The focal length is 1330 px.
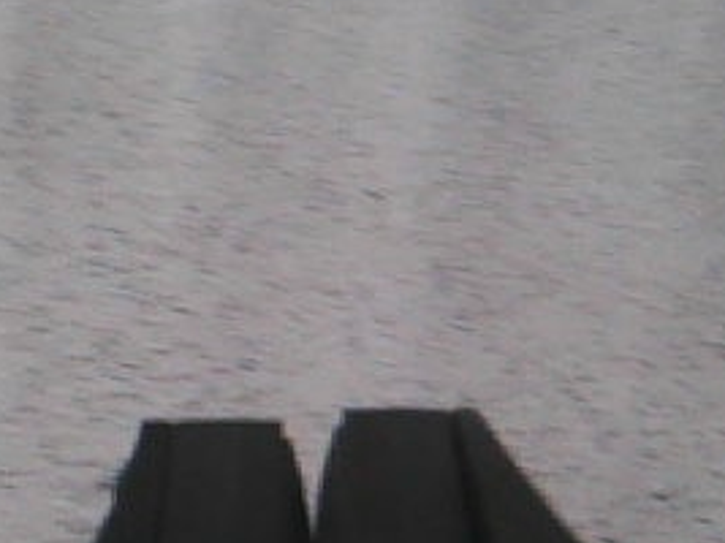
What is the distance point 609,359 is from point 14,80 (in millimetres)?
210

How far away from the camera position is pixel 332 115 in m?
0.42

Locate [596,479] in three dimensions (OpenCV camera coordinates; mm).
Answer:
(47, 42, 281)

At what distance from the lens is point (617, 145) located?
1.383 ft

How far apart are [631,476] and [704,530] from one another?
0.73 inches

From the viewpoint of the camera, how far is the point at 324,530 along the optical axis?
9.8 centimetres

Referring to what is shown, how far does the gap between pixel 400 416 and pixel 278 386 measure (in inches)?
7.37

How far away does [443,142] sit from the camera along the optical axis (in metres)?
0.41

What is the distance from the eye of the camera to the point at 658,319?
336 millimetres

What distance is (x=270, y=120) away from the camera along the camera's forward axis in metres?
0.41

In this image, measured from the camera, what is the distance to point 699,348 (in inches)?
12.90

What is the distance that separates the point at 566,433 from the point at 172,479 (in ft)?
0.66

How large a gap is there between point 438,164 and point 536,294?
7.1 cm

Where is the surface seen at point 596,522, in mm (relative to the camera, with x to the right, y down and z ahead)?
(45, 48, 270)

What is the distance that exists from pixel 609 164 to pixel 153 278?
0.15 metres

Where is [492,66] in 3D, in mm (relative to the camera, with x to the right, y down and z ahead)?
(46, -72, 466)

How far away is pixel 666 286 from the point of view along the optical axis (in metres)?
0.35

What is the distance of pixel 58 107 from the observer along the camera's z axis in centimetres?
40.2
